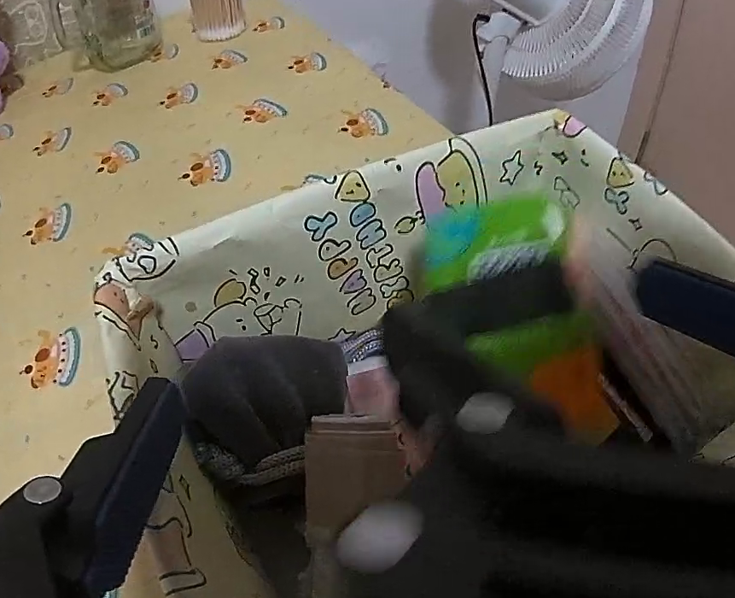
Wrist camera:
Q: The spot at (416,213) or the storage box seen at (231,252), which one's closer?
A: the storage box seen at (231,252)
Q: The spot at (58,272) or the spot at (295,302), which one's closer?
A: the spot at (295,302)
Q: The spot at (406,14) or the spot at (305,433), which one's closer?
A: the spot at (305,433)
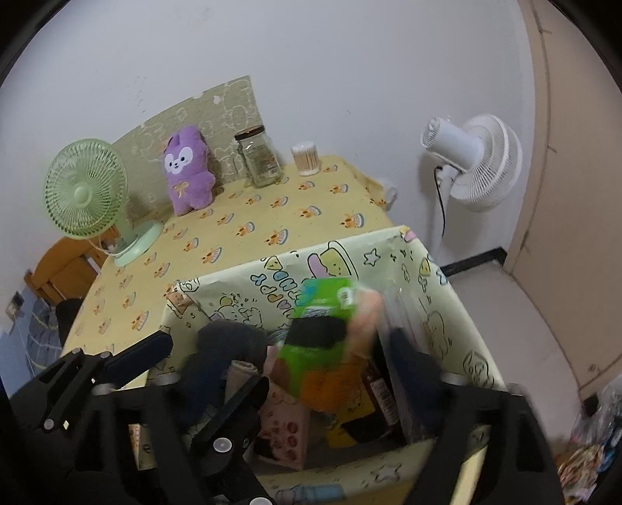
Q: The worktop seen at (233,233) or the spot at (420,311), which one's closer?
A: the spot at (420,311)
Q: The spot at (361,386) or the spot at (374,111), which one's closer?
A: the spot at (361,386)
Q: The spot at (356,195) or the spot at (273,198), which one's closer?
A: the spot at (356,195)
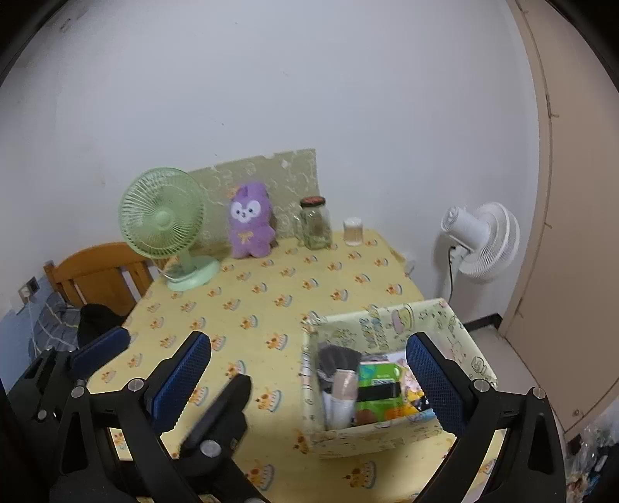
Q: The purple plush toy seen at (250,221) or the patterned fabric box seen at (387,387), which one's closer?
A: the patterned fabric box
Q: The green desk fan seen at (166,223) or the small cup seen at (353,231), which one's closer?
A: the green desk fan
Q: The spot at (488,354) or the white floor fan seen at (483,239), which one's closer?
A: the white floor fan seen at (483,239)
